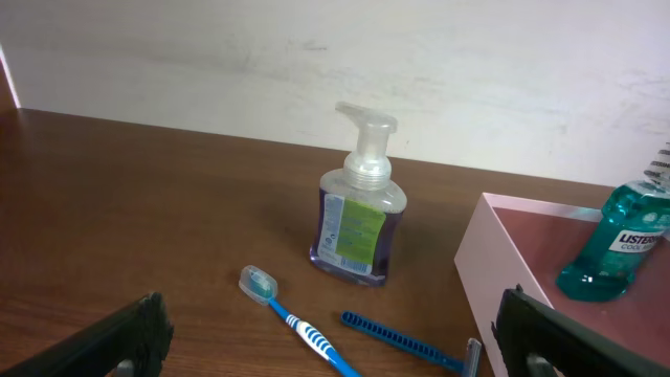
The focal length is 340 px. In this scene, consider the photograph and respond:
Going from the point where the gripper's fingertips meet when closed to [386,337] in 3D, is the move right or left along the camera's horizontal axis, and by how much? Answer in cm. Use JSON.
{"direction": "right", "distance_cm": 4.3}

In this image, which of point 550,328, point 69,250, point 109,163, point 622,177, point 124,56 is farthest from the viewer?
point 622,177

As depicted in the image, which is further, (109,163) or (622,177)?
(622,177)

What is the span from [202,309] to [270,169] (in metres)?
0.275

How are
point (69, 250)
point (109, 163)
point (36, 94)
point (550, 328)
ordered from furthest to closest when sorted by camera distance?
point (36, 94)
point (109, 163)
point (69, 250)
point (550, 328)

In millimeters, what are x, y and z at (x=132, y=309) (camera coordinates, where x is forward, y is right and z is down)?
(81, -49, 29)

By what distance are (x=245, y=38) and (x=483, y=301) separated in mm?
498

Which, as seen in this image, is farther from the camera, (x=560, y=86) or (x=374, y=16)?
(x=560, y=86)

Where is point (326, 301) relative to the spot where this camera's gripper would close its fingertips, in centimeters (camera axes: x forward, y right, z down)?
(22.2, -0.9, 7.0)

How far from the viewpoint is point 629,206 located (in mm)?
304

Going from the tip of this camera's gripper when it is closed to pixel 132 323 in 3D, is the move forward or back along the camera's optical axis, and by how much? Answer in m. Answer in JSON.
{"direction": "back", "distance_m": 0.017}

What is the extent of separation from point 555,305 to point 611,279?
59mm

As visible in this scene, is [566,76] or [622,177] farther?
[622,177]

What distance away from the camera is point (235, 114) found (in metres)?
0.604

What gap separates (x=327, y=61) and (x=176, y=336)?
17.69 inches

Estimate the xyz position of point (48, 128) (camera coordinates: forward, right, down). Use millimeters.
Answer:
(548, -469, -99)

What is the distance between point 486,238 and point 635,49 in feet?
1.570

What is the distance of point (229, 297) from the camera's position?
1.001 feet

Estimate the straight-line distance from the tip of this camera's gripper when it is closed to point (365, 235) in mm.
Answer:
213

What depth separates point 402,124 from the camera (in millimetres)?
607

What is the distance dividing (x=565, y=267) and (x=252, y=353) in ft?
1.097

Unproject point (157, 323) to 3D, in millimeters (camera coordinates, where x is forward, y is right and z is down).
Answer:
(89, -47, 35)

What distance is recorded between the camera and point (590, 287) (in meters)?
0.346

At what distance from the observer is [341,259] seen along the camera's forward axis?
1.088 ft

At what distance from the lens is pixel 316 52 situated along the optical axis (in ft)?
1.800

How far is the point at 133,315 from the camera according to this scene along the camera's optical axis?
0.261 feet

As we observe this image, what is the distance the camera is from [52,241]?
335mm
